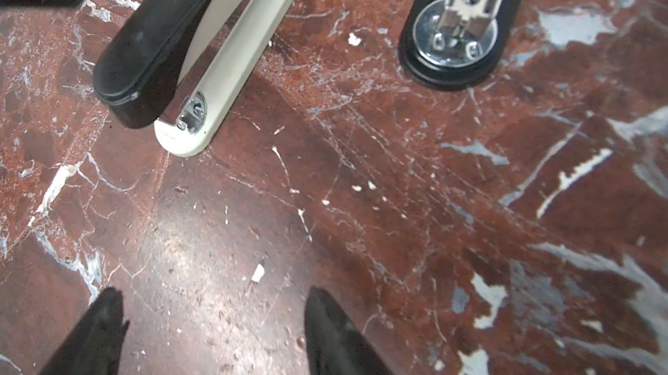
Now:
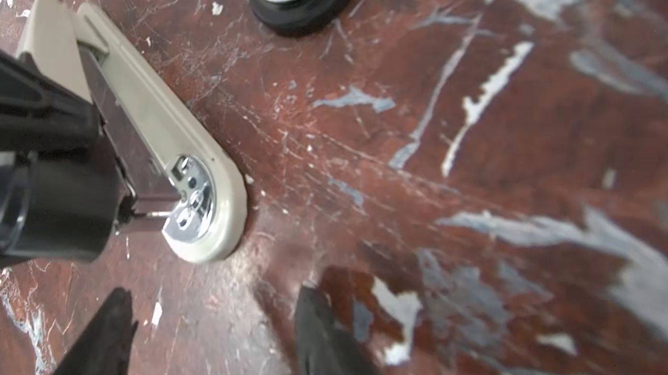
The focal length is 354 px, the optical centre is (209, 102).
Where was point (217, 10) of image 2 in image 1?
[354, 41]
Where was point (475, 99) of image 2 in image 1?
[568, 175]
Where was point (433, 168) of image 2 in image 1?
[530, 211]
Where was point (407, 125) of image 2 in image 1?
[516, 179]
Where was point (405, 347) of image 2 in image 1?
[490, 318]
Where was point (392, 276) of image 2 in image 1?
[488, 274]
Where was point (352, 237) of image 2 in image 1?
[460, 243]
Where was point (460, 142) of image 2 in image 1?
[553, 199]
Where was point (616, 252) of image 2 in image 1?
[636, 281]
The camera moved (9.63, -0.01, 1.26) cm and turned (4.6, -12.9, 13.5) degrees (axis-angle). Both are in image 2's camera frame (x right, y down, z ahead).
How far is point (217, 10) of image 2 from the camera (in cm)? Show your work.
Match in image 1: (354, 41)
Lens distortion: small
Without the rotation = (354, 41) rotated by (-4.6, 12.9, -13.5) degrees = (436, 19)
Shift in x = 436 - 217 = 219 px
Pixels from centre = 436 - 209 = 227 px
Depth = (focal length × move right - pixels from centre × move ahead) / shift = (354 × 9.63 - 227 × 1.26) / 219 = (3409.02 - 286.02) / 219 = 3123 / 219 = 14.3 cm
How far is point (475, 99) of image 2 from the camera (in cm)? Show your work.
Match in image 1: (568, 175)
Lens distortion: small
Without the rotation = (568, 175) rotated by (-4.6, 12.9, -13.5) degrees = (804, 106)
Shift in x = 804 - 475 = 329 px
Pixels from centre = 804 - 209 = 595 px
Depth = (focal length × move right - pixels from centre × move ahead) / shift = (354 × 9.63 - 595 × 1.26) / 329 = (3409.02 - 749.7) / 329 = 2659.32 / 329 = 8.1 cm
